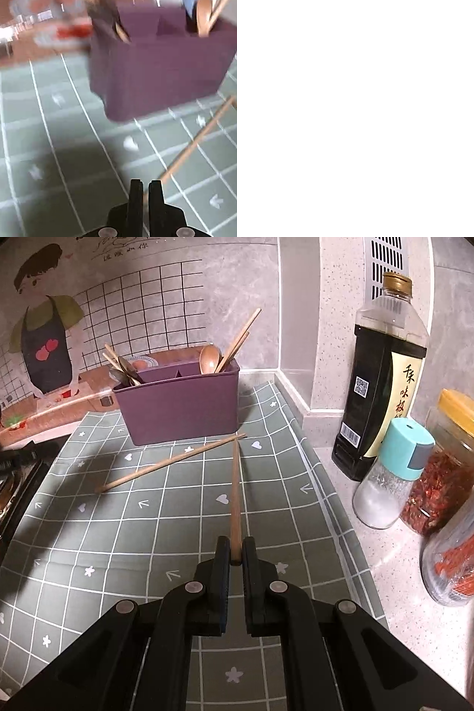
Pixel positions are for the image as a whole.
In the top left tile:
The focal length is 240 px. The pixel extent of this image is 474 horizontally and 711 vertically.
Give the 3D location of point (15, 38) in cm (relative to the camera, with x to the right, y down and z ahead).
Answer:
(-14.9, -11.4, 30.3)

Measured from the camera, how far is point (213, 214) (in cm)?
19.6

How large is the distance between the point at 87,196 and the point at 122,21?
7.44 inches

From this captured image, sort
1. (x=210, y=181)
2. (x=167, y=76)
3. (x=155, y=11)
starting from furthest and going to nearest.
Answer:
(x=155, y=11) > (x=167, y=76) > (x=210, y=181)

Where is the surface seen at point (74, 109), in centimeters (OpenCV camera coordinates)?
(-5.3, -1.0, 27.9)

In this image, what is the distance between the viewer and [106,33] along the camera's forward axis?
0.206 m

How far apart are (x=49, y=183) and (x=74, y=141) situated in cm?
5.5

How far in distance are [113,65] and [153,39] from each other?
0.045 metres

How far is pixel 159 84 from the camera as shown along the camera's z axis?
24.8 centimetres

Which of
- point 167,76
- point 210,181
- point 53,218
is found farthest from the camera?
point 167,76

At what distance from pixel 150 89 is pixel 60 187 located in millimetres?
136

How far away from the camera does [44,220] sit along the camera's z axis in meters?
0.181

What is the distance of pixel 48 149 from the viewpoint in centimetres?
23.4

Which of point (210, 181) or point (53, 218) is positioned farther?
point (210, 181)

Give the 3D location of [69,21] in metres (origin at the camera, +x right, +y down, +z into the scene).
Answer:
(-0.076, -0.144, 0.328)

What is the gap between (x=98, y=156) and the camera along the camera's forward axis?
0.234m

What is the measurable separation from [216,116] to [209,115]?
0.011 m

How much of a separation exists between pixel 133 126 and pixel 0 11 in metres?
0.240

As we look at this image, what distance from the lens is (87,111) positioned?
0.914ft

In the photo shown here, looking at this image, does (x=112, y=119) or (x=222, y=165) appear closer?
(x=222, y=165)

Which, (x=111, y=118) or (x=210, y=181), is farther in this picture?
(x=111, y=118)

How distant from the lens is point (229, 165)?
0.778 feet

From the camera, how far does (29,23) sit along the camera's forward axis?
11.91 inches
